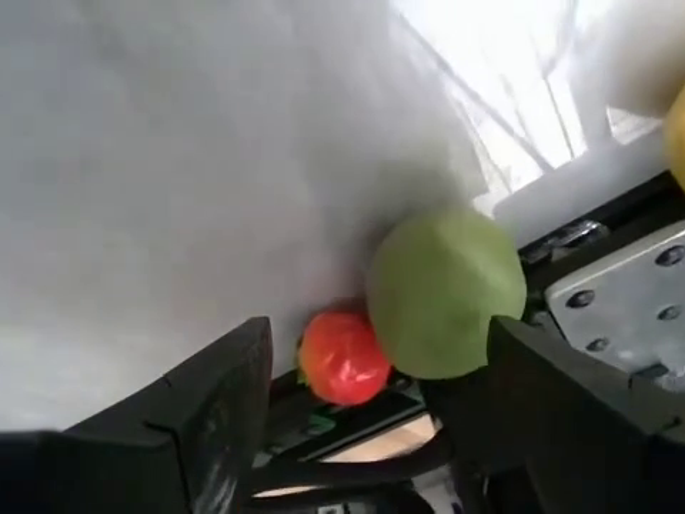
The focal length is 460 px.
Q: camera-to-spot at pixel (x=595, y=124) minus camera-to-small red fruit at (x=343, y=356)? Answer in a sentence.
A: My estimate is -0.021 metres.
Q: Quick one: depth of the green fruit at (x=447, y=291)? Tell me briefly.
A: About 0.109 metres from the camera.
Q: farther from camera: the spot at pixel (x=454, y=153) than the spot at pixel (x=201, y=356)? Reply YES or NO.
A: YES
